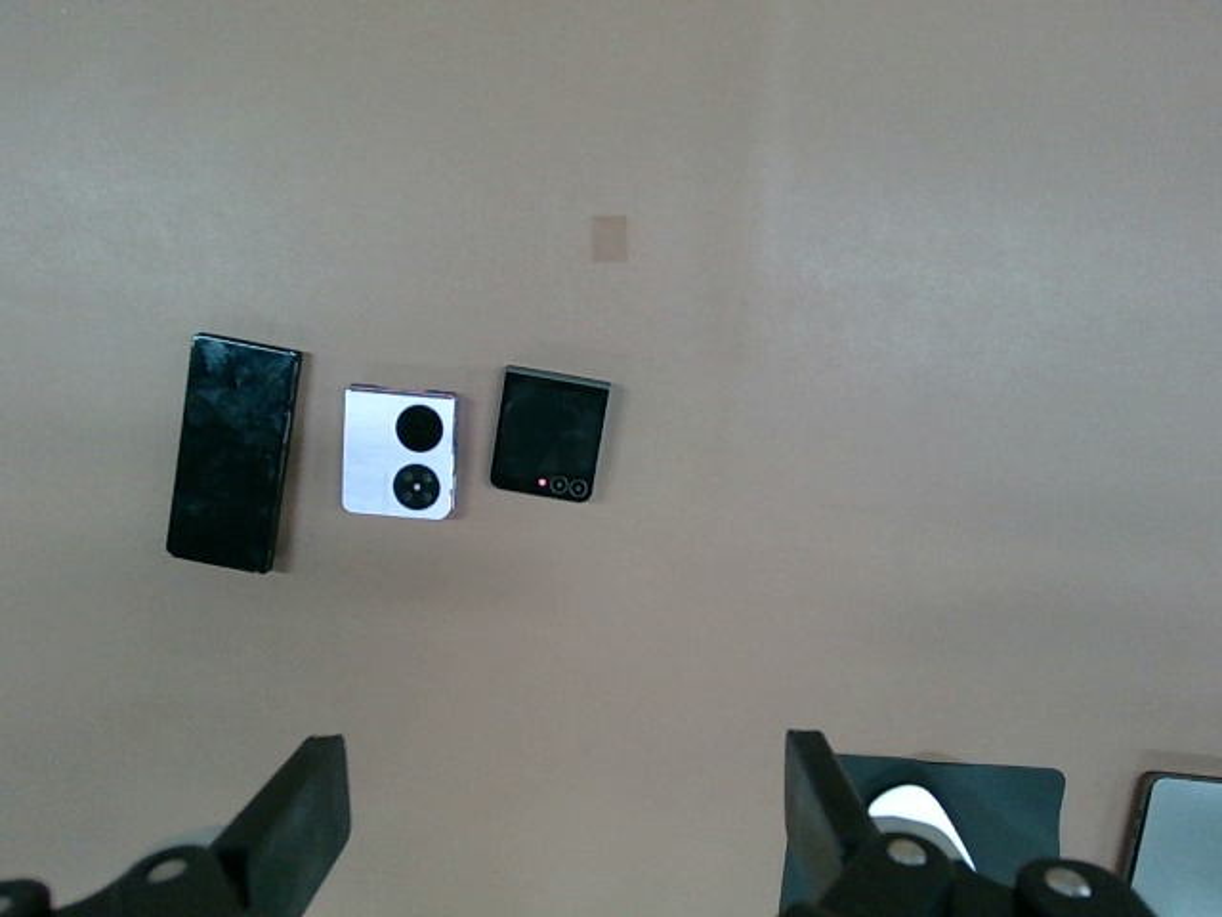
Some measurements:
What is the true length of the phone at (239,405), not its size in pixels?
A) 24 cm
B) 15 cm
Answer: B) 15 cm
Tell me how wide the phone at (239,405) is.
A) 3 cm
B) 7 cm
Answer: B) 7 cm
